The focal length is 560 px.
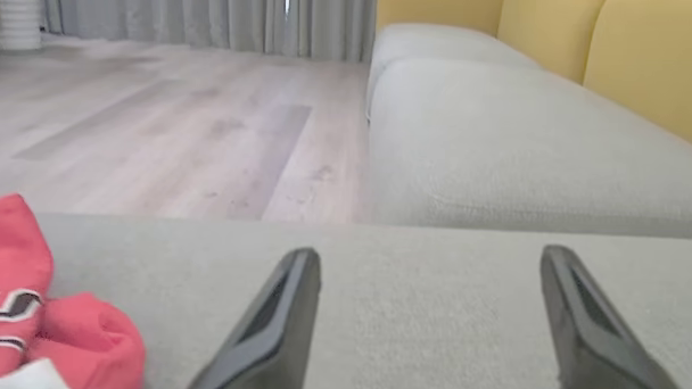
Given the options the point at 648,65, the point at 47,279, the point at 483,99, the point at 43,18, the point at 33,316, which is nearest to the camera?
the point at 33,316

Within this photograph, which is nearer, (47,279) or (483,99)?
(47,279)

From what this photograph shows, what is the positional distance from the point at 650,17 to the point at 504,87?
1.356 feet

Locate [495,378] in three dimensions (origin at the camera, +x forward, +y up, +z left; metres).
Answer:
(0.275, -0.095, -0.077)

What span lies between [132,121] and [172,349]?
1.900 metres

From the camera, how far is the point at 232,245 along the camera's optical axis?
1.362ft

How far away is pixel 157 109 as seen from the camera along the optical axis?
221.9cm

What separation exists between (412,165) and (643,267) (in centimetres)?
38.8

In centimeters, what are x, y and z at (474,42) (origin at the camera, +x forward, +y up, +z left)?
(210.2, 58.0, -48.9)

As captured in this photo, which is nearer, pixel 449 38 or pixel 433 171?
pixel 433 171

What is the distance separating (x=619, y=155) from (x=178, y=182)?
1143 mm

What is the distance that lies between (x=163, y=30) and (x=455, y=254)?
3.623m

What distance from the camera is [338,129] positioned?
2.126 meters

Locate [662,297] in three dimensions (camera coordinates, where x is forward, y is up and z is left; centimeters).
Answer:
(35.4, -7.1, -21.8)

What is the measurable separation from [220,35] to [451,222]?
3.314m

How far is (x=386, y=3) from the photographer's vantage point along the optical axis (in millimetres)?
2798

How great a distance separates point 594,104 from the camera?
3.815 feet

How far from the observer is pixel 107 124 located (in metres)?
1.981

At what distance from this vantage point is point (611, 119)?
1014 millimetres

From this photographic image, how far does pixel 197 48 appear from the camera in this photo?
142.67 inches

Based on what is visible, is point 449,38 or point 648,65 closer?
point 648,65

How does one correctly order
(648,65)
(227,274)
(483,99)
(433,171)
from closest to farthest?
(227,274)
(433,171)
(483,99)
(648,65)

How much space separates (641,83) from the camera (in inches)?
49.36
